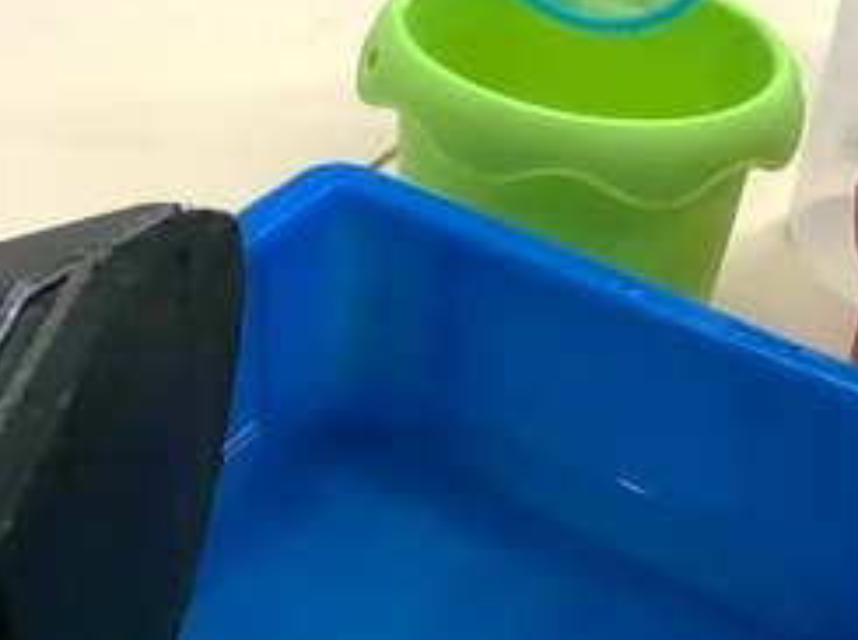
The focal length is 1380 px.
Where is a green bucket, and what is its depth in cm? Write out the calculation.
Pixel: (611, 148)
Edges: (381, 15), (751, 167)
Size in pixels = √((751 - 381)² + (167 - 15)²) = 400 px
Physical size ≈ 10.2 cm
Depth = focal length × physical size / size in pixels = 1380 × 10.2 / 400 = 35.2 cm
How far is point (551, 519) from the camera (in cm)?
32.9
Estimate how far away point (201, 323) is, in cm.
9.0
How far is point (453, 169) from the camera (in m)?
0.345
